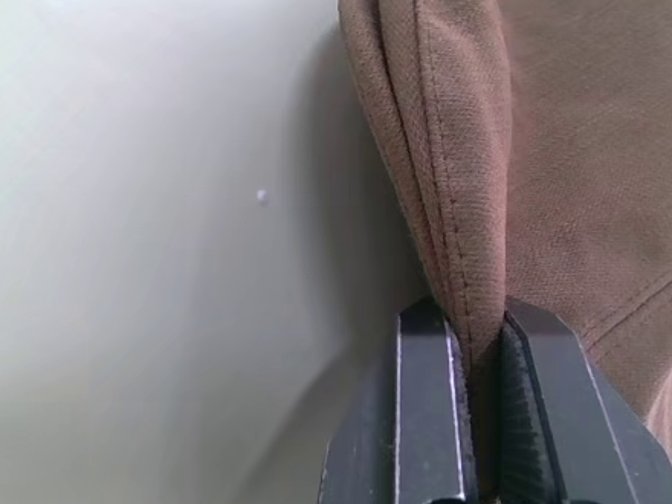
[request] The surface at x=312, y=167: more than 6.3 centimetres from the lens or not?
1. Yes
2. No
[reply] 1. Yes
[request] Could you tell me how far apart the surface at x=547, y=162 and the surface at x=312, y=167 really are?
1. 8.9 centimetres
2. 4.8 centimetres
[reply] 2. 4.8 centimetres
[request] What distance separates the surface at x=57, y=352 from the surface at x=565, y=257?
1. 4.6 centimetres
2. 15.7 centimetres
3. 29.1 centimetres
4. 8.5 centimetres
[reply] 4. 8.5 centimetres
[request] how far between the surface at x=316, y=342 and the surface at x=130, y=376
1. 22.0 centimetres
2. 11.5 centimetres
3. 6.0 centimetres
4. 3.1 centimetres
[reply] 4. 3.1 centimetres
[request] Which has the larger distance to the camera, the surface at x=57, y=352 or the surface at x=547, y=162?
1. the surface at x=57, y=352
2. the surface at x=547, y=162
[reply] 2. the surface at x=547, y=162
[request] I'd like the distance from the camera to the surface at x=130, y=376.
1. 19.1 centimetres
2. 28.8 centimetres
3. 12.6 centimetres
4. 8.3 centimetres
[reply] 4. 8.3 centimetres
